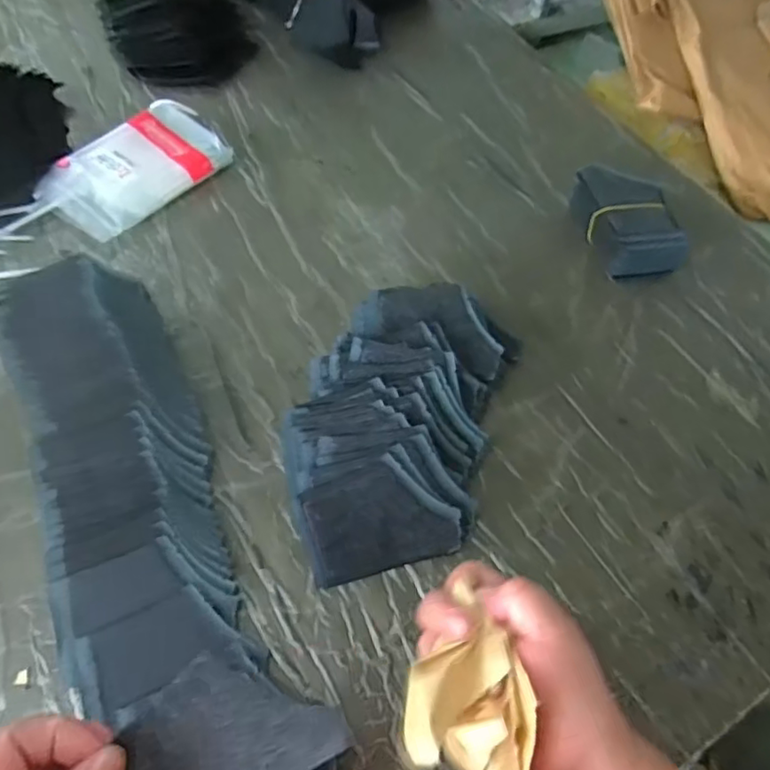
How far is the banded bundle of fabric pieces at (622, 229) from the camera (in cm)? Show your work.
Edges: (576, 222), (677, 222)
Physical size ≈ 9.8 cm
Apparent size = 677 - 576 = 101 px
Focal length ≈ 600 px
Distance from the camera = focal length × physical size / apparent size = 600 × 9.8 / 101 = 58.2 cm
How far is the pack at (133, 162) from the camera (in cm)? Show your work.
Edges: (61, 216), (205, 123)
Physical size ≈ 16.8 cm
Apparent size = √((205 - 61)² + (216 - 123)²) = 171 px
Distance from the camera = focal length × physical size / apparent size = 600 × 16.8 / 171 = 58.9 cm
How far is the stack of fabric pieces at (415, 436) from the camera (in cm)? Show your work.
Edges: (430, 285), (347, 583)
Physical size ≈ 23.0 cm
Apparent size = √((430 - 347)² + (583 - 285)²) = 309 px
Distance from the camera = focal length × physical size / apparent size = 600 × 23.0 / 309 = 44.7 cm
